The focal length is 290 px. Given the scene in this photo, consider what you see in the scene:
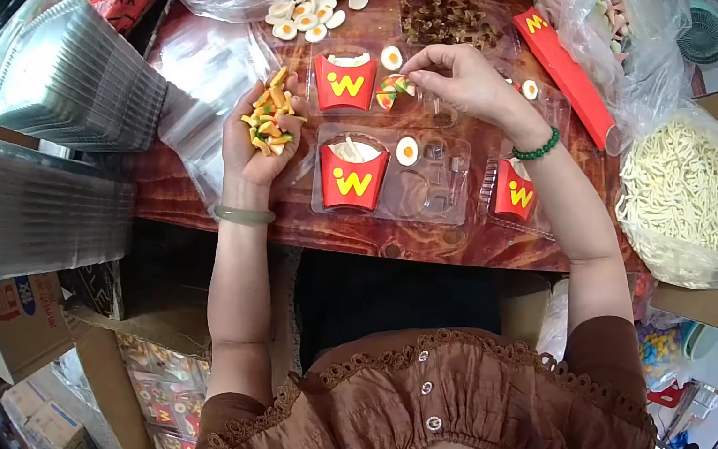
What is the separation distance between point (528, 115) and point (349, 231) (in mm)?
250

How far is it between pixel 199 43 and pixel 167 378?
69.7cm

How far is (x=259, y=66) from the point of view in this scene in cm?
34.3

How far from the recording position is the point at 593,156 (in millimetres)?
386

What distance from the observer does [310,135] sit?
0.360 m

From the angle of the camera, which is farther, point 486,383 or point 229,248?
point 229,248

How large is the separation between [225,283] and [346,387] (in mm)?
180

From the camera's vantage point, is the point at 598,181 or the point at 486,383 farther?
the point at 598,181

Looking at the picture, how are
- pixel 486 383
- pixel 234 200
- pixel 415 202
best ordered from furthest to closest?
pixel 415 202 > pixel 234 200 > pixel 486 383

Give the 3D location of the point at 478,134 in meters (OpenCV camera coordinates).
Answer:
(0.170, -0.129, 0.372)

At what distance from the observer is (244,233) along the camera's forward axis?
0.296 meters

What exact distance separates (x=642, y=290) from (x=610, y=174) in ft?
3.602

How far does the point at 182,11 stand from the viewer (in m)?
0.324

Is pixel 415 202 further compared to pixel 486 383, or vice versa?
pixel 415 202

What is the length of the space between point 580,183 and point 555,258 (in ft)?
0.771

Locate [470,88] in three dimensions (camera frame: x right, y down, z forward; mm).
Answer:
(103, -126, 232)

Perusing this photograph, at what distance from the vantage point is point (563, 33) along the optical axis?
0.293 metres

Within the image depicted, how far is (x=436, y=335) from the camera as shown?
24.6 centimetres

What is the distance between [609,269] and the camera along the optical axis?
226 mm

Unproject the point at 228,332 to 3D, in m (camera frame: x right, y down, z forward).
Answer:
(-0.159, 0.130, 0.304)

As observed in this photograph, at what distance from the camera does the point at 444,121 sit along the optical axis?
36.3 centimetres

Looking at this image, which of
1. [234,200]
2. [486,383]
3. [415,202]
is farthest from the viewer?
[415,202]

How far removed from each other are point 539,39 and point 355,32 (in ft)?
1.007
